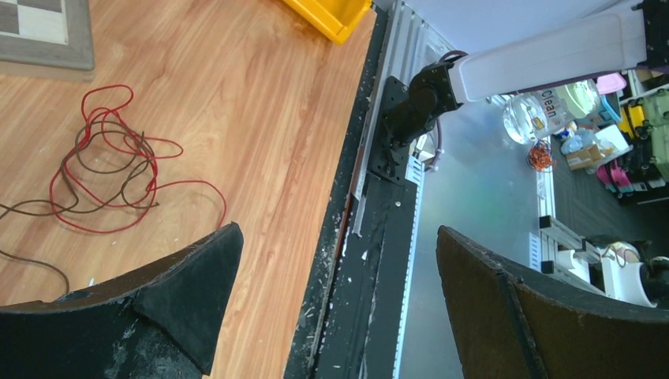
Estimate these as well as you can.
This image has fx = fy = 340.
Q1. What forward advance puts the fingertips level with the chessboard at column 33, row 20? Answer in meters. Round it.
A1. roughly 0.23 m

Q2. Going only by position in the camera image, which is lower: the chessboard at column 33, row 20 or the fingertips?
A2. the fingertips

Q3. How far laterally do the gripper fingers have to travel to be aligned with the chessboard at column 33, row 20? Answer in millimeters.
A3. 278 mm to the left

